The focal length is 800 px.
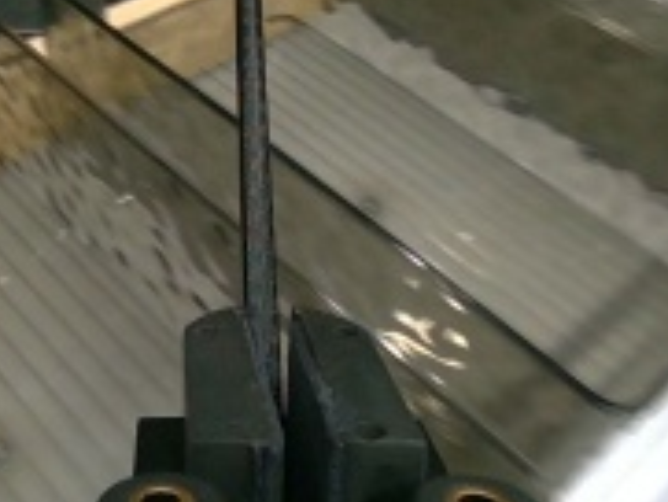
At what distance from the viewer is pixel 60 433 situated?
249 millimetres

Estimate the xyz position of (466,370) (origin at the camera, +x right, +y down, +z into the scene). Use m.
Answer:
(0.036, 0.034, 0.232)

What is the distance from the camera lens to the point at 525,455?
0.768 ft

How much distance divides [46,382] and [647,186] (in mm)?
266

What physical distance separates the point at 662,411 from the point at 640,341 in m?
0.031

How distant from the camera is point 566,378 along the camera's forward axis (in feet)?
0.684

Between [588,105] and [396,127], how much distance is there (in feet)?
0.267

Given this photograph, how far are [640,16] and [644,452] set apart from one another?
0.564ft

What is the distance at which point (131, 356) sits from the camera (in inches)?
10.79

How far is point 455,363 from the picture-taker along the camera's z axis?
234mm

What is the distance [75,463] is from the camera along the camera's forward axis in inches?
9.60

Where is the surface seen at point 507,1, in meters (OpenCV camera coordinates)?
(0.073, -0.108, 0.380)

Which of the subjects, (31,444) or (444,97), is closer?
(31,444)

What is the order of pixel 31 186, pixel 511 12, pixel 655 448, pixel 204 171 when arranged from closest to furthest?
pixel 204 171
pixel 655 448
pixel 31 186
pixel 511 12

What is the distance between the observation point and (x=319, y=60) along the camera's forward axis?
16.31 inches

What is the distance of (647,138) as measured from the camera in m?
0.364

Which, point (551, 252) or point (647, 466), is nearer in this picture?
point (647, 466)
